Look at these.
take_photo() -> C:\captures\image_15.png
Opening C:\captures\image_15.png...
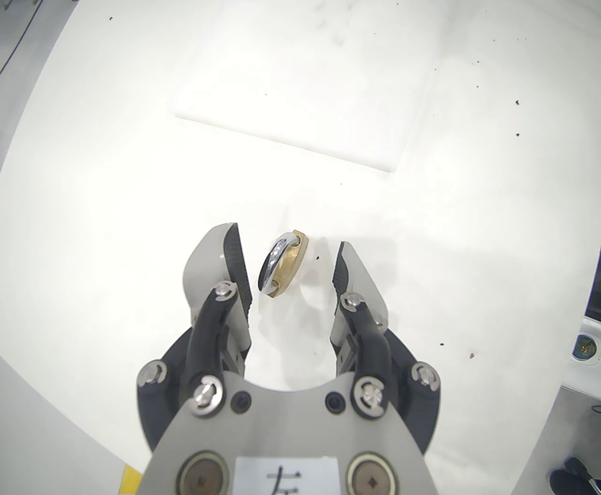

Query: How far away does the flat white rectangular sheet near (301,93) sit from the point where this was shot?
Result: 0.178 meters
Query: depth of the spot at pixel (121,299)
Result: 0.194 meters
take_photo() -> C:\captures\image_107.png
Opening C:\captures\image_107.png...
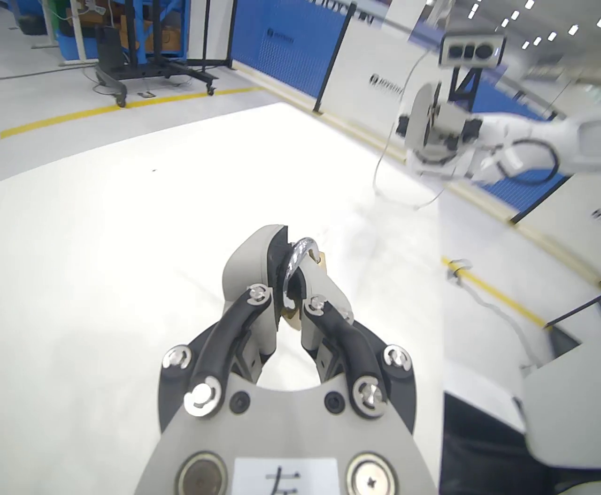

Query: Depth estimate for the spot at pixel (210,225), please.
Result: 0.304 meters
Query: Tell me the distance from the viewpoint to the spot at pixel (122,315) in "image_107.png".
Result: 0.202 meters
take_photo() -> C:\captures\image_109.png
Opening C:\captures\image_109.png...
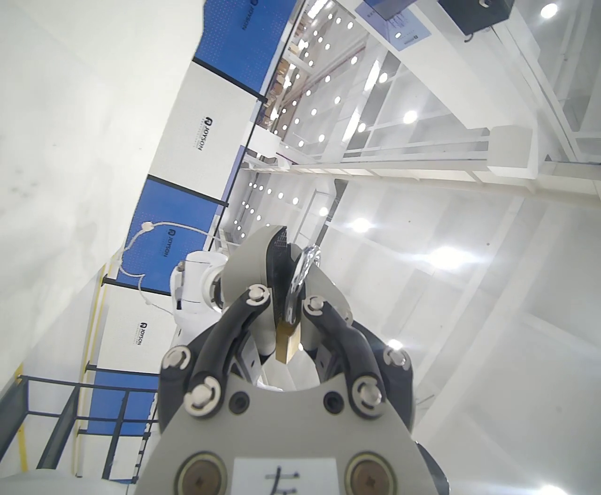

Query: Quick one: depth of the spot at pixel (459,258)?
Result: 5.506 meters
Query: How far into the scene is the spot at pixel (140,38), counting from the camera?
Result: 0.240 meters
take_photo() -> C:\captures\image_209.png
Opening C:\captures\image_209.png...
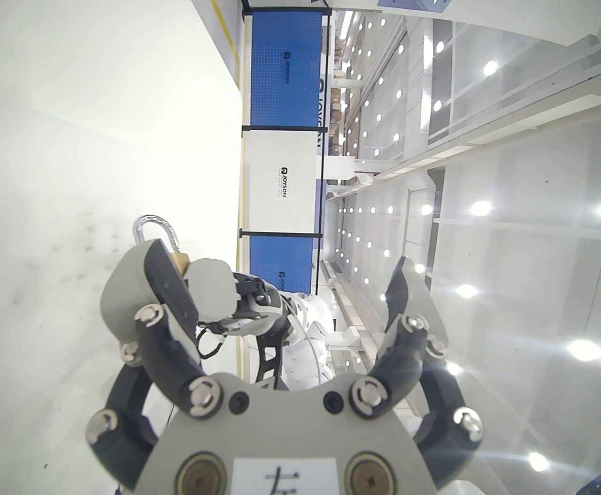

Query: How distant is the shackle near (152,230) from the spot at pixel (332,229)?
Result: 11.160 meters
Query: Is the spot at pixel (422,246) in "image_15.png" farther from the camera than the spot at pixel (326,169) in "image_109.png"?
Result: No
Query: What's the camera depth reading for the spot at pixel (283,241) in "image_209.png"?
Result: 3.180 meters
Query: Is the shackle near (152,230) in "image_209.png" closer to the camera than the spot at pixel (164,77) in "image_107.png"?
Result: Yes
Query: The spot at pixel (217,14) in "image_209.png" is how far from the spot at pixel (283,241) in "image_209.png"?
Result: 2.493 meters
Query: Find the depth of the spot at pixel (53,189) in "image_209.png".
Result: 0.154 meters
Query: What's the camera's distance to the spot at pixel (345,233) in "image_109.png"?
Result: 8.671 meters
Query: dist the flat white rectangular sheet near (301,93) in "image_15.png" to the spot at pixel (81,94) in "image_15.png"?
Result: 0.242 meters
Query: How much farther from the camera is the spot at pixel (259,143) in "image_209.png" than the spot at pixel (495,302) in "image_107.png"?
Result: 1.357 meters
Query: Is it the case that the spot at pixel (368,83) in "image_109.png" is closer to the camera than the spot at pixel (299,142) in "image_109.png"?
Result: Yes
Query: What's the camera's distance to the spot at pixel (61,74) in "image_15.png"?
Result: 0.230 meters
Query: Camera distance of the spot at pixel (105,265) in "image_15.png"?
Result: 0.199 meters
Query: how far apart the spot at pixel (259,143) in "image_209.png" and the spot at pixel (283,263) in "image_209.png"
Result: 1.661 meters
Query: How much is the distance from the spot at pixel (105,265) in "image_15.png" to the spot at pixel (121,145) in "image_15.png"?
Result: 0.114 meters
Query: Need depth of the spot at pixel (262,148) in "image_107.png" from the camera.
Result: 0.492 meters
